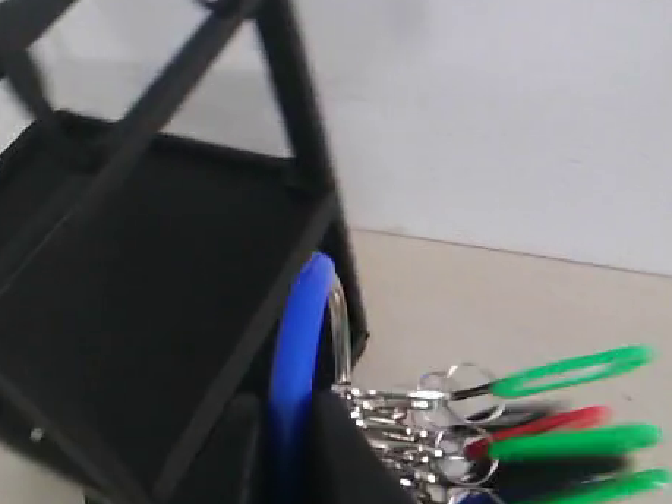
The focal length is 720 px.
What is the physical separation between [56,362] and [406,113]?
0.290 m

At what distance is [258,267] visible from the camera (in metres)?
0.394

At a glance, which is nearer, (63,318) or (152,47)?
(63,318)

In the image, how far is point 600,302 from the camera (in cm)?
56.0

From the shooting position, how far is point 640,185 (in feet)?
1.665

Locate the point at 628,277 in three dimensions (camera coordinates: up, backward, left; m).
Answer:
(-0.020, -0.571, -0.222)

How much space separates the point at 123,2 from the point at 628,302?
43.0 cm

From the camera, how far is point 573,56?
444 millimetres

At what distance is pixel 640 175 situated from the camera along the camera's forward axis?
50.1 cm

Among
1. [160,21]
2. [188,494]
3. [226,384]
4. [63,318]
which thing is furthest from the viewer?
[160,21]

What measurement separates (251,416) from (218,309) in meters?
0.278

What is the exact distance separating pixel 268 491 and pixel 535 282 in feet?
1.660

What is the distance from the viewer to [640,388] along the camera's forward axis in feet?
1.679

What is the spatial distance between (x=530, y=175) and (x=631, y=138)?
0.238 feet

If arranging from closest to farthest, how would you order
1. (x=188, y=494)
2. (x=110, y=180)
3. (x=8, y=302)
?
(x=188, y=494)
(x=8, y=302)
(x=110, y=180)

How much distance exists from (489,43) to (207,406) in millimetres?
277

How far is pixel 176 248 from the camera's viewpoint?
414 mm

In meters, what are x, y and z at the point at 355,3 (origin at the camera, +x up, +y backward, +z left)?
(0.155, -0.456, -0.012)

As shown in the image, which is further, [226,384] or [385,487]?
[226,384]

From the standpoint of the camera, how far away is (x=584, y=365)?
51.8cm

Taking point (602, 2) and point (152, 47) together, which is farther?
point (152, 47)

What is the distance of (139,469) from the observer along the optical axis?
326 millimetres

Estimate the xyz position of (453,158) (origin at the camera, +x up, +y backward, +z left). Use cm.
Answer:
(6.8, -53.8, -8.6)
